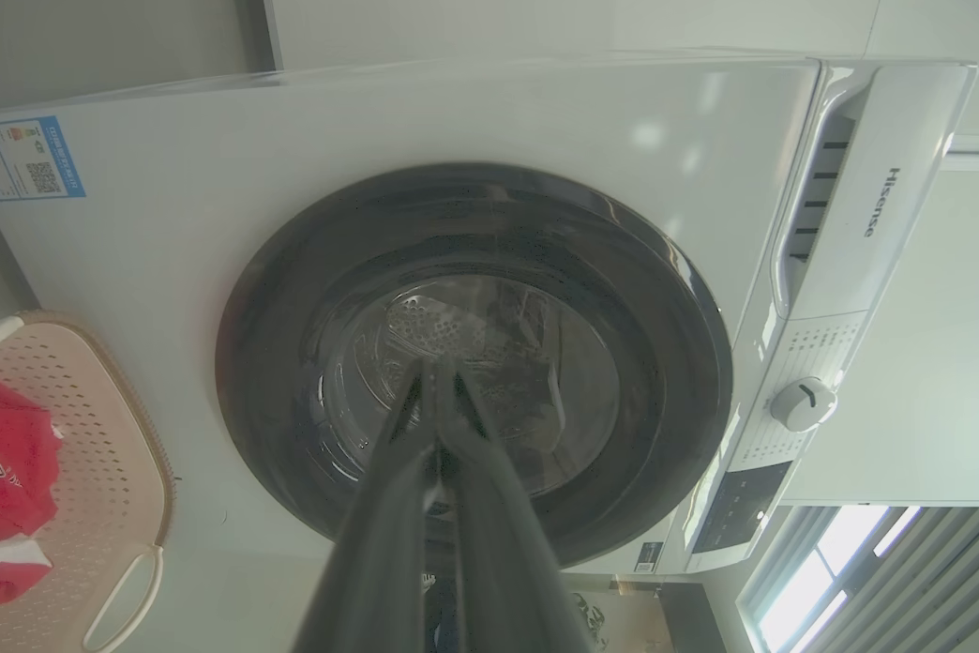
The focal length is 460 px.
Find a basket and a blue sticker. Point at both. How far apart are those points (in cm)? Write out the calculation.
Basket: at (34, 349), depth ~ 40.5 cm
Blue sticker: at (17, 149), depth ~ 39.1 cm
Difference across the image ~ 17.9 cm
Depth difference = 40.5 - 39.1 = 1.4 cm
Straight-line distance = sqrt(difference across the image**2 + depth difference**2) = sqrt(17.9**2 + 1.4**2) = 18.0 cm
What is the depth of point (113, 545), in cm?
48.7
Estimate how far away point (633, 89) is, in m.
0.321
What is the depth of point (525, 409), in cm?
51.5
